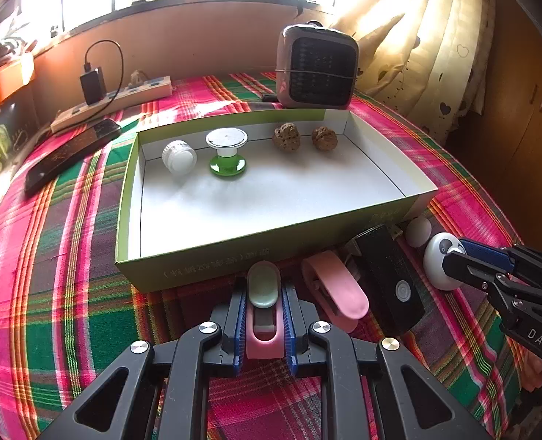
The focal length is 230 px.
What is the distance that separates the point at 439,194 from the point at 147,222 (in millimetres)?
304

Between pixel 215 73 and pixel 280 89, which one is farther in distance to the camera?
pixel 215 73

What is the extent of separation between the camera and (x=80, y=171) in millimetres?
186

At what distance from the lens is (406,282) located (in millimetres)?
112

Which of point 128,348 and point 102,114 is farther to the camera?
point 102,114

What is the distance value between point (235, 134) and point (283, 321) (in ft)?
0.484

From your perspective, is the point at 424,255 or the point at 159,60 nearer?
the point at 424,255

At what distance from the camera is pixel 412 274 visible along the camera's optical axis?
145 millimetres

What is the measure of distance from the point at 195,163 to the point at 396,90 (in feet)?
2.390

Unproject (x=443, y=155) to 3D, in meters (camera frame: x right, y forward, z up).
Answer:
(0.303, 0.299, 0.115)

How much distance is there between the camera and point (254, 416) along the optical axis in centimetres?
8.2

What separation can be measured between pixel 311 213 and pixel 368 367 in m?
0.122

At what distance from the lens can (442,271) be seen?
125mm

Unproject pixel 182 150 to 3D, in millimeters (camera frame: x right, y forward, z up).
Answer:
(-72, 169, 58)

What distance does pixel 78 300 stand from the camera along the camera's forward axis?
10.4cm

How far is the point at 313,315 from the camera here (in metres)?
0.087

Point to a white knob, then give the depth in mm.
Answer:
[179,157], 169 mm

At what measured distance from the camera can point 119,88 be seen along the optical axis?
0.277 meters
